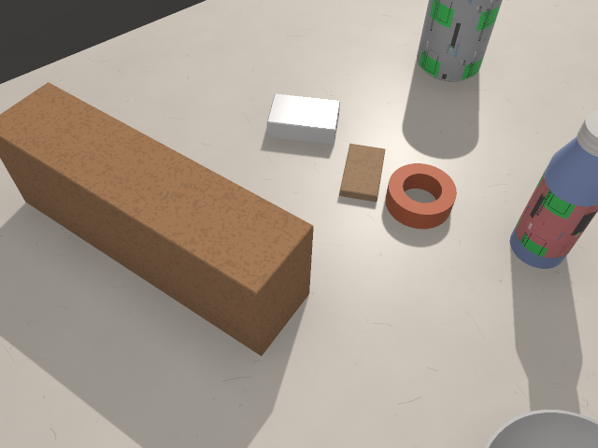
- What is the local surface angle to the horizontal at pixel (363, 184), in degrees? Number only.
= 0
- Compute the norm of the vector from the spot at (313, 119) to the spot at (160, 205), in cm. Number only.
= 20
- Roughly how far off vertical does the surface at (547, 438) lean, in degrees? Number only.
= 30
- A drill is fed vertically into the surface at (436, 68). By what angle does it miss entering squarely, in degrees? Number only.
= 90
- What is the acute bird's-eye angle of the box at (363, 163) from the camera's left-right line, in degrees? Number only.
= 78
